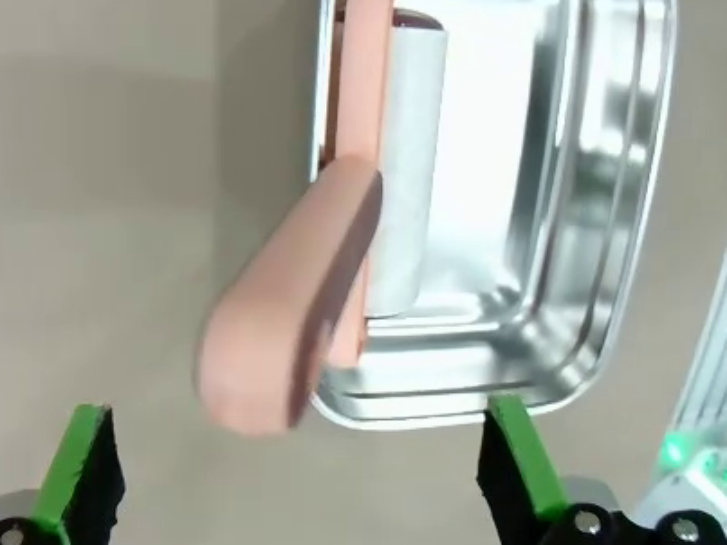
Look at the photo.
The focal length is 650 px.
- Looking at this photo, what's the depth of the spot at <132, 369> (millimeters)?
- I'd estimate 267 mm.
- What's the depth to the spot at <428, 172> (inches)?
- That's 8.6 in.
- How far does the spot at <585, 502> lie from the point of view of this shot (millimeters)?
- Maybe 106 mm.
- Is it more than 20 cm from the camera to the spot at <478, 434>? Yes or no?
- Yes
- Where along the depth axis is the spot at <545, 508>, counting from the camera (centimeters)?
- The spot at <545, 508> sits about 10.4 cm away.
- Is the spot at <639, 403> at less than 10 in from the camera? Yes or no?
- No
